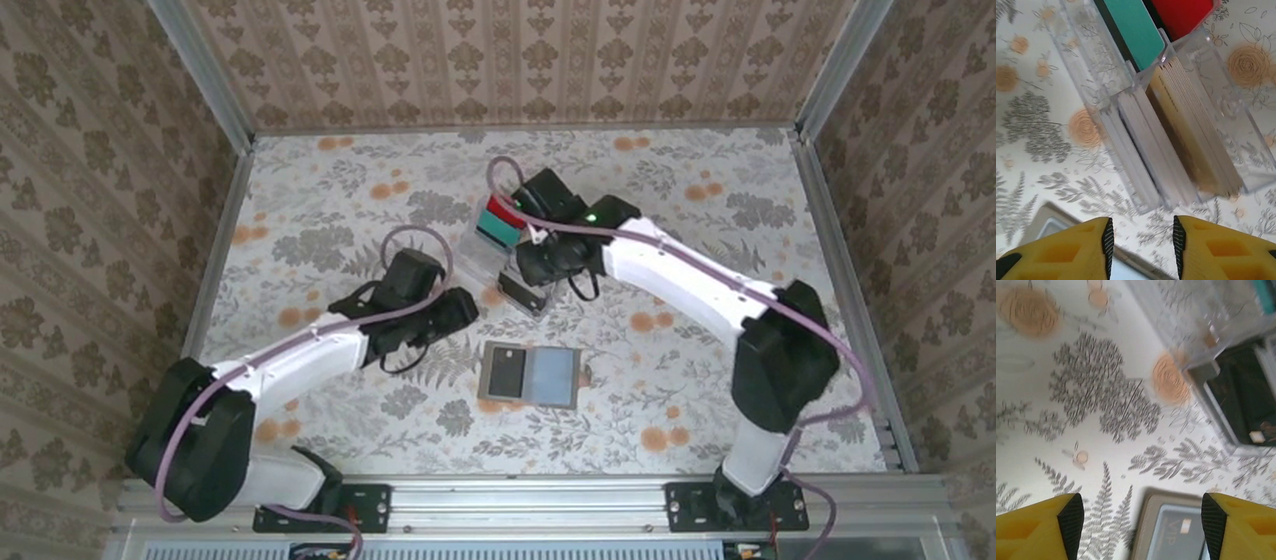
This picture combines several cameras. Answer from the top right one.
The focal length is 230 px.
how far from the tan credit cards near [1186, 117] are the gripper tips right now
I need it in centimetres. 6.6 cm
